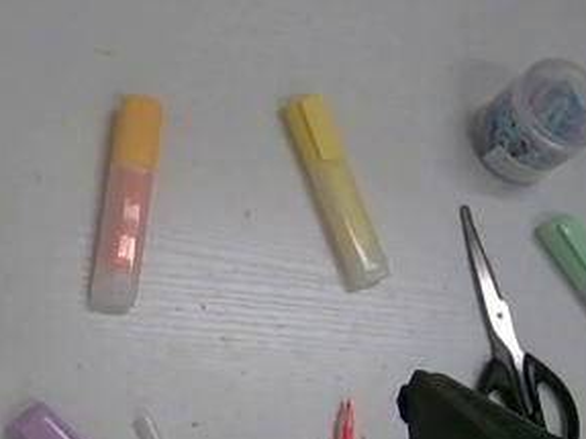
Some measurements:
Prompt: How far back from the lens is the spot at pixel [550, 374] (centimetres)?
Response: about 47.6 cm

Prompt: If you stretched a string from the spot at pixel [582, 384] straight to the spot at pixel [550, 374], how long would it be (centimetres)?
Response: about 2.8 cm

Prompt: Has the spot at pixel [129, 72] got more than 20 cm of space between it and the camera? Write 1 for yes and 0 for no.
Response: 1

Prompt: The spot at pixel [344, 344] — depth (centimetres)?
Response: about 44.4 cm

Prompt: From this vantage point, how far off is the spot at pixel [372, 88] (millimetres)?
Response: about 514 mm

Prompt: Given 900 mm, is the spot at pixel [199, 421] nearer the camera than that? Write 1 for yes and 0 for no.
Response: 1

